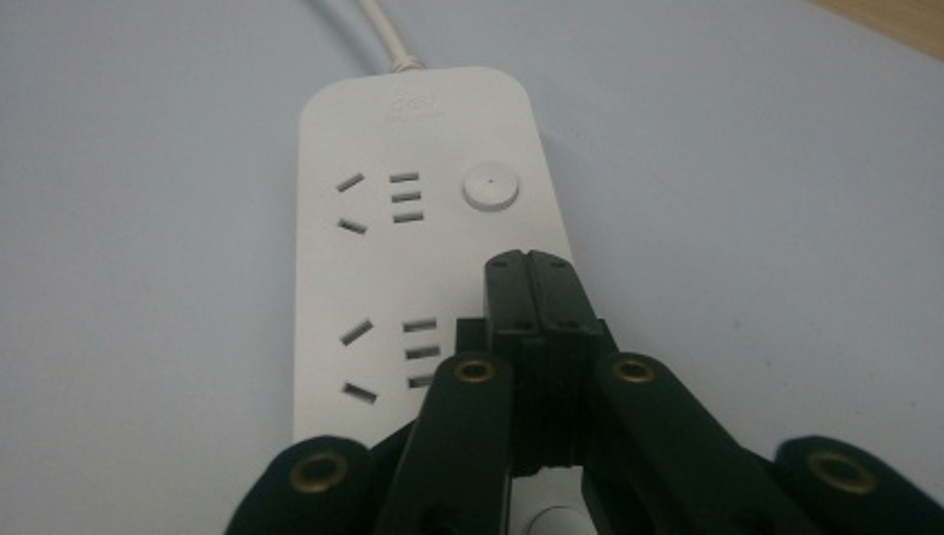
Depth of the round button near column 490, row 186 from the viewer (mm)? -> 123
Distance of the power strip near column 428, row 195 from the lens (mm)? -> 123
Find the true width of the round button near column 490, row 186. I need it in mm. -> 14
